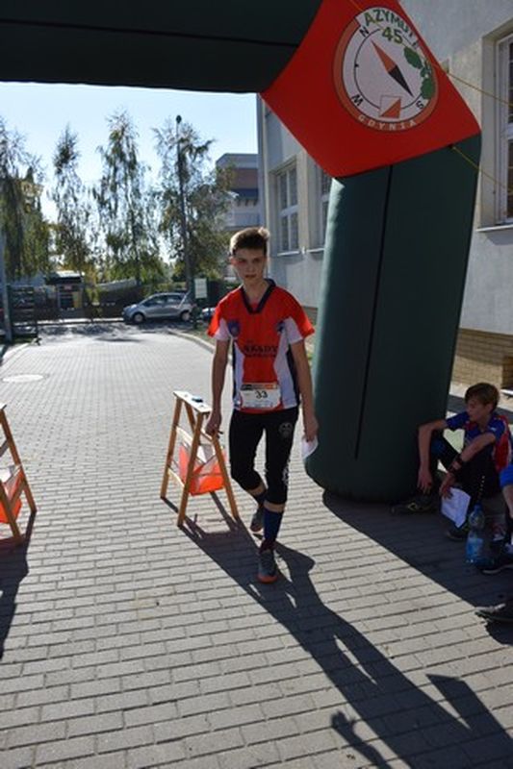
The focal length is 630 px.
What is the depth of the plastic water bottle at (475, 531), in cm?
392.0
